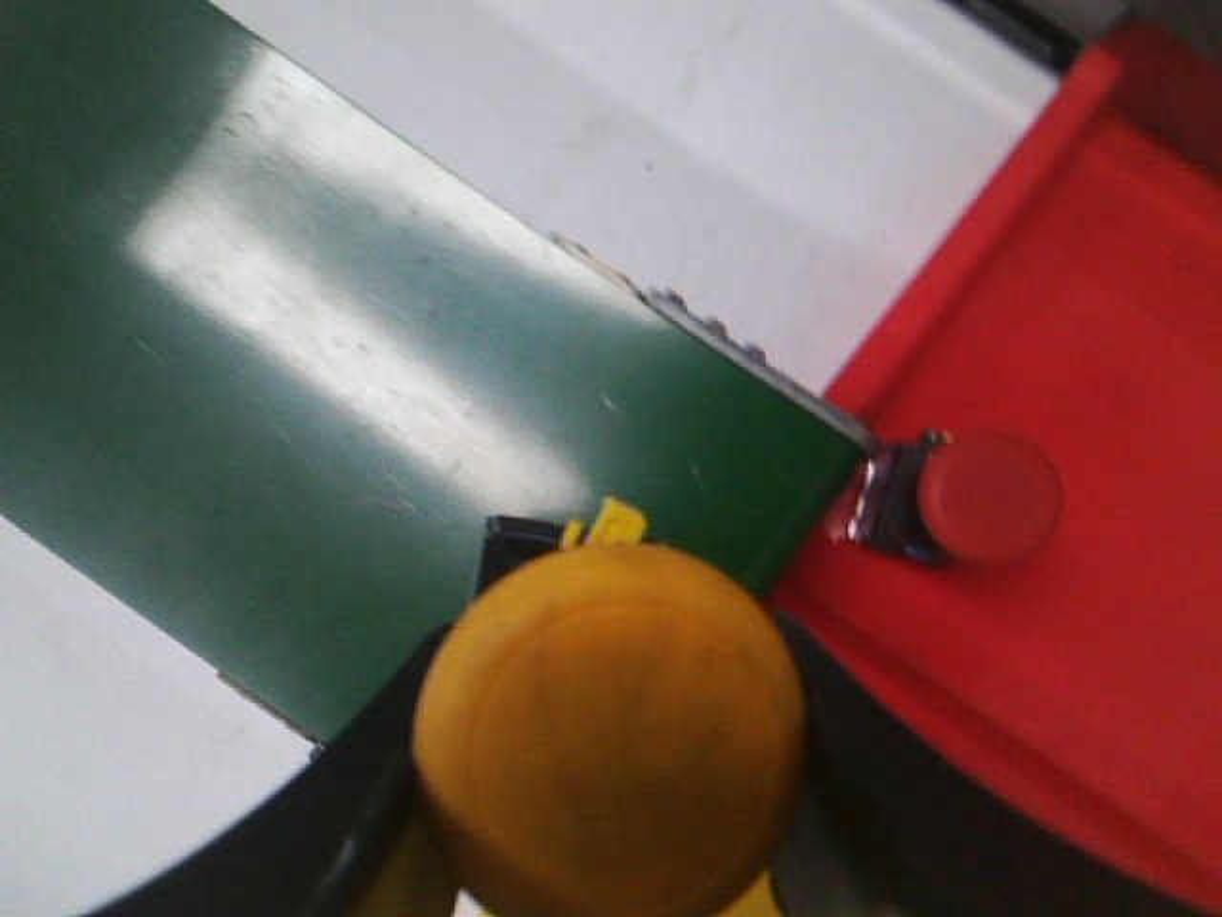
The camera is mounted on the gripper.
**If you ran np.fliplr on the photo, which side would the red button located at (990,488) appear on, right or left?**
left

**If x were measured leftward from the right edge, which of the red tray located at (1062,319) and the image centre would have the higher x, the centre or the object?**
the centre

